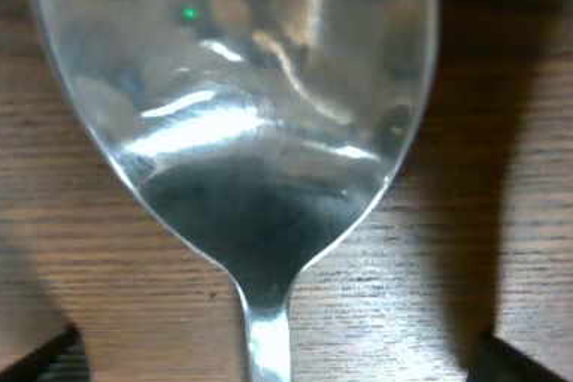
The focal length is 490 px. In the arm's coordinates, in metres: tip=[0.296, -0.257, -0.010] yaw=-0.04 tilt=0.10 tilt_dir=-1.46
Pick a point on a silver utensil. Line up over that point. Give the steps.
Silver utensil: pixel (238, 24)
Spot straight below the gripper: (270, 356)
Offset right in the image ≈ -0.005 m
Offset up in the image ≈ 0.065 m
Image right, in the arm's axes = (cos(yaw), sin(yaw)) = (cos(-0.04), sin(-0.04)) = (0.999, -0.040)
Image up, in the arm's axes = (-sin(yaw), cos(yaw)) = (0.040, 0.999)
Move = offset right × image right + offset up × image up = -0.005 × (0.999, -0.040) + 0.065 × (0.040, 0.999) = (-0.002, 0.065) m
Goal = tip + move = (0.296, -0.257) + (-0.002, 0.065) = (0.294, -0.192) m
Length of the move = √((-0.002)² + 0.065²) = 0.065 m
Lined up before moving (within 0.02 m)? 0.065 ≥ 0.02, so no
